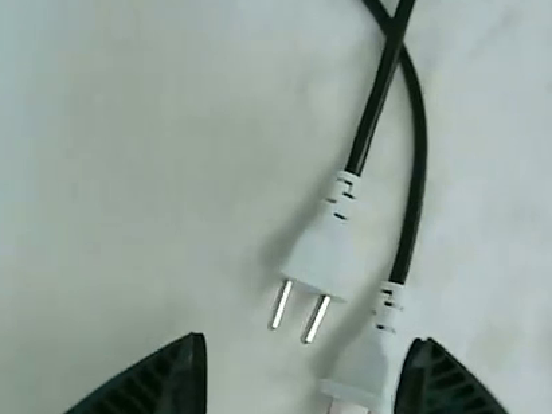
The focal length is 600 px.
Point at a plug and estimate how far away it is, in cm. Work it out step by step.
Pixel: (324, 266)
Edges: (295, 242), (358, 276)
Apparent size = √((358 − 295)² + (276 − 242)²) = 72 px
Actual size ≈ 2.2 cm
Distance from the camera = focal length × actual size / apparent size = 600 × 2.2 / 72 = 18.3 cm
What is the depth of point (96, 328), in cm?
18.9
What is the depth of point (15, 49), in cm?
19.2
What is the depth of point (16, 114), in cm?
19.2
